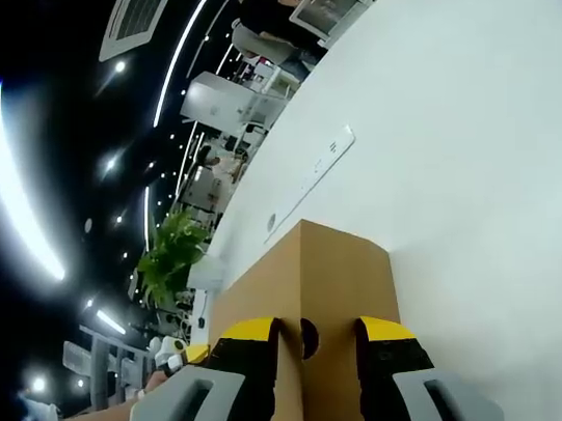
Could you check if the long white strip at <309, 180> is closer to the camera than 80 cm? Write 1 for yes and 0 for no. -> 1
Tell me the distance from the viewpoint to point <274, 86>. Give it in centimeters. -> Point <274, 86> sits about 267.0 cm away.
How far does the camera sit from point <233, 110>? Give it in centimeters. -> Maybe 529.1 cm.
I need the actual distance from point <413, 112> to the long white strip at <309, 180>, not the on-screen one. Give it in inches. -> I'd say 8.3 in.
